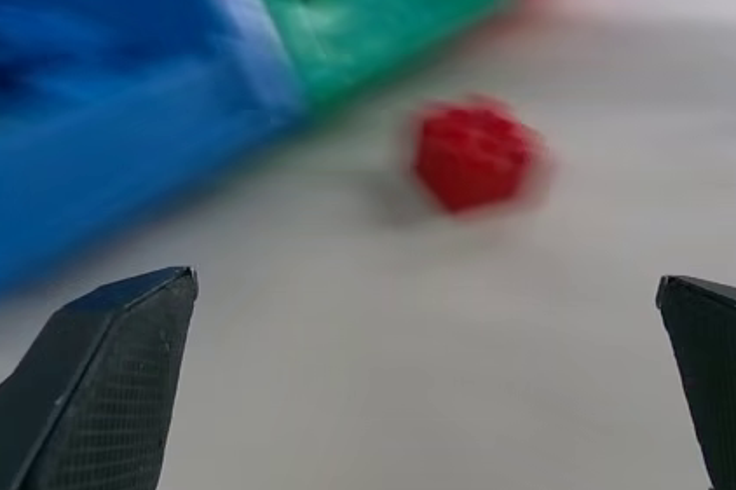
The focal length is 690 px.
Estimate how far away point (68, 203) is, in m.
0.145
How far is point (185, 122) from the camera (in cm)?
16.6
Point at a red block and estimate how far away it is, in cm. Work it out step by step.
Location: (473, 154)
Opposite edges: (412, 163), (542, 145)
Size in pixels = √((542 − 412)² + (163 − 145)²) = 131 px
Physical size ≈ 4.0 cm
Distance = focal length × physical size ÷ size in pixels = 690 × 4.0 ÷ 131 = 21.1 cm
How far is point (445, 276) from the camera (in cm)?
19.0
